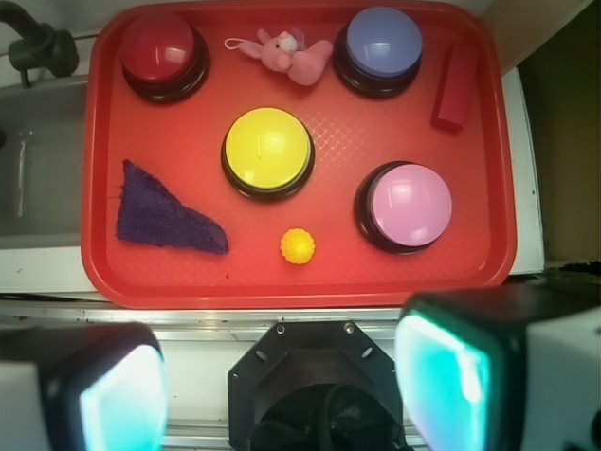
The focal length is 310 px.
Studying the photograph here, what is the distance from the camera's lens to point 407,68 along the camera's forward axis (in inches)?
12.02

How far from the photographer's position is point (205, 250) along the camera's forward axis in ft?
0.952

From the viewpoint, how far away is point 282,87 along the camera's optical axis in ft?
1.056

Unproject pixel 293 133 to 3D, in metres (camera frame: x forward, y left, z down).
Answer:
(0.284, 0.006, -0.084)

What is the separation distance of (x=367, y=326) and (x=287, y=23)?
32.5cm

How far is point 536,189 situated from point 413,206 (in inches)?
6.50

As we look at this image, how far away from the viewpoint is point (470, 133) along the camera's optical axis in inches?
12.99

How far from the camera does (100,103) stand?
298 millimetres

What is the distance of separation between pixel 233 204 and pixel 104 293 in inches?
5.75

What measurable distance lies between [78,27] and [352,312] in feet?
1.378

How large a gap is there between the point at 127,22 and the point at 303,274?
31.8 centimetres

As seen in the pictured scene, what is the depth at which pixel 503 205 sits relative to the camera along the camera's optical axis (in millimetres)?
310

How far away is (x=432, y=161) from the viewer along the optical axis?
324mm

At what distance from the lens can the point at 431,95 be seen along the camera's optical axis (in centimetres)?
33.2

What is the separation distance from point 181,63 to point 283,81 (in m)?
0.103

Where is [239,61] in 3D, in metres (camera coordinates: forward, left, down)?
(0.322, 0.064, -0.173)

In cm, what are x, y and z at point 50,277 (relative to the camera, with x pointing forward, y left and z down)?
(29.0, 25.2, 5.2)

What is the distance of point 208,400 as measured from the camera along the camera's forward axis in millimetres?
282
